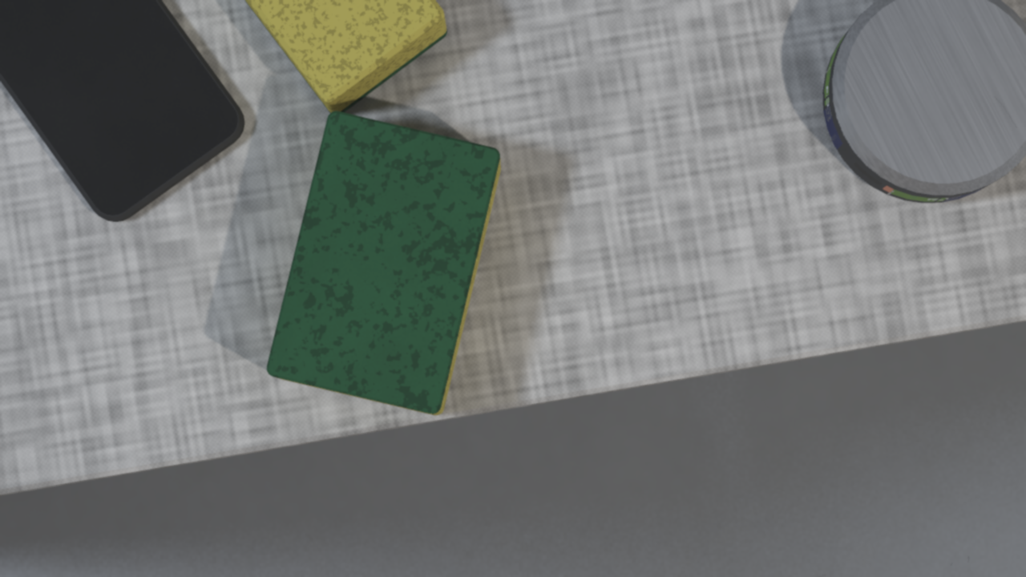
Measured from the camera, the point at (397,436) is 174.8 centimetres away.
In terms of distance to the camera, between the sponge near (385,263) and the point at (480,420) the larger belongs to the point at (480,420).
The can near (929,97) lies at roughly 80.8 centimetres from the camera.
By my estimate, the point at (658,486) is 174.5 centimetres from the camera.
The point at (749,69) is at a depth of 84.5 centimetres.
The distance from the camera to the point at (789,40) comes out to 84.6 centimetres.
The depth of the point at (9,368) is 83.6 centimetres.
